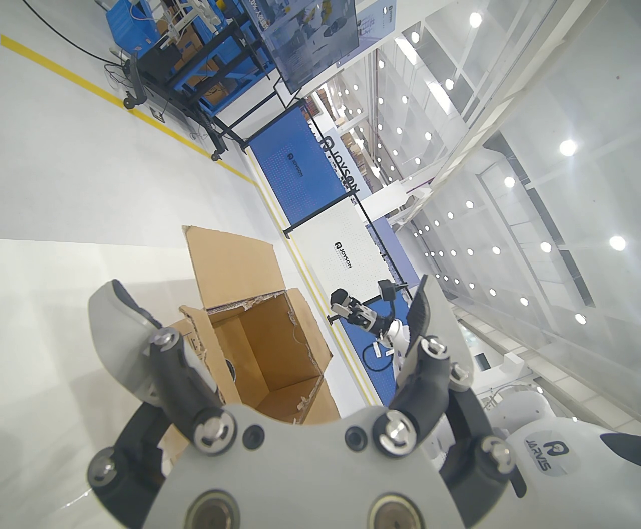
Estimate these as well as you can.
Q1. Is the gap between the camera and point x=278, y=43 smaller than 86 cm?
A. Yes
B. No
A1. B

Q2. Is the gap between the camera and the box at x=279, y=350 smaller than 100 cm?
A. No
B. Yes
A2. B

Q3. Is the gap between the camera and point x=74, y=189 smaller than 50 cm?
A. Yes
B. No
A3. B

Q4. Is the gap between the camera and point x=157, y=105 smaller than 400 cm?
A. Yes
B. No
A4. A

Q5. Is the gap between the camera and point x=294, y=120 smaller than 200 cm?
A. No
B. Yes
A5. A

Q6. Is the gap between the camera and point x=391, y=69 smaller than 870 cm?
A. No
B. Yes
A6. B

